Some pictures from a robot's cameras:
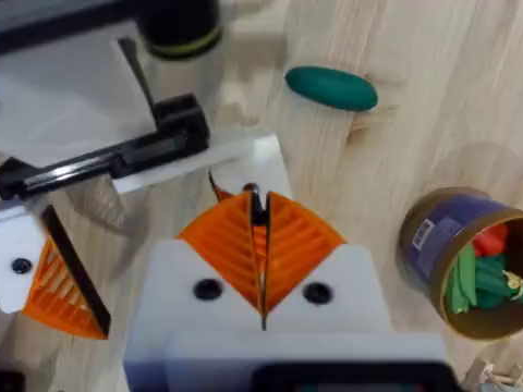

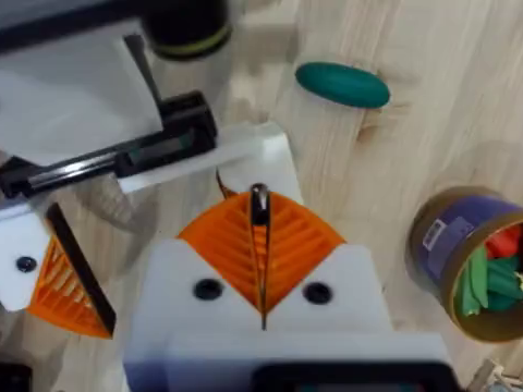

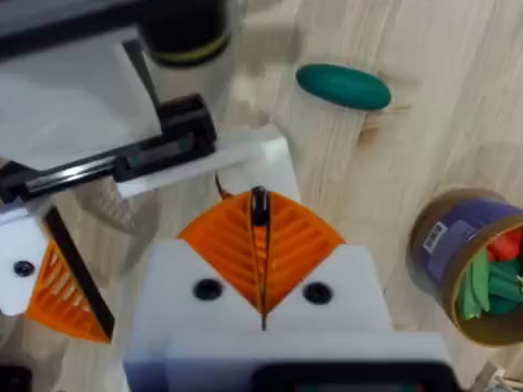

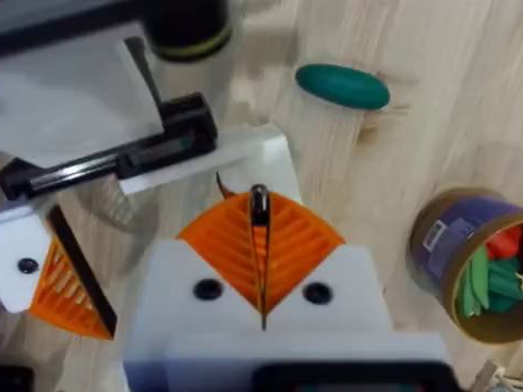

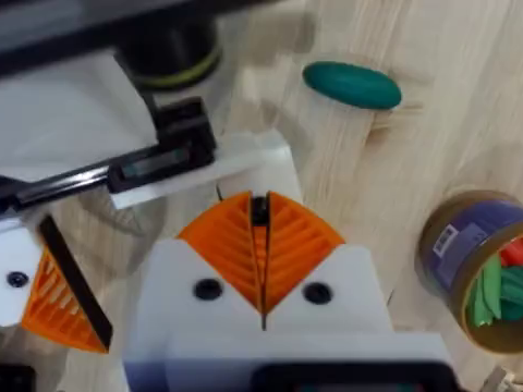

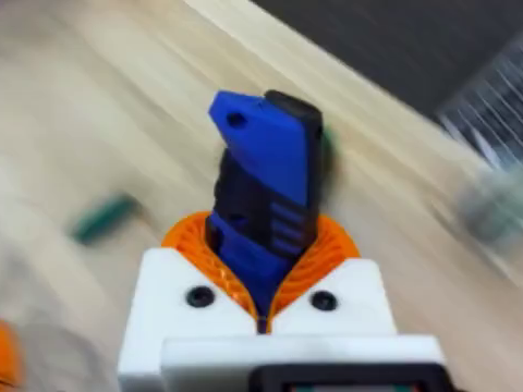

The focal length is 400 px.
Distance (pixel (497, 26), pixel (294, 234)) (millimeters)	1667
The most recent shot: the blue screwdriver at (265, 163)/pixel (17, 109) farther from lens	pixel (17, 109)
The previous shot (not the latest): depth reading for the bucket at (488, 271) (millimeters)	364
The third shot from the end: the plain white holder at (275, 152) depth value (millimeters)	207
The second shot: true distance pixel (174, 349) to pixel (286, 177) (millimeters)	130
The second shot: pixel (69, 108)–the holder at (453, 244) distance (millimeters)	356
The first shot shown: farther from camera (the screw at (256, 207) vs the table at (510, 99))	table
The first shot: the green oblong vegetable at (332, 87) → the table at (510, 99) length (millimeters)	216
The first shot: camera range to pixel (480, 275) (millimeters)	398
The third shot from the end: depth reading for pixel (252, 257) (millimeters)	140
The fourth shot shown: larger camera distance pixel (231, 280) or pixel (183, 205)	pixel (183, 205)
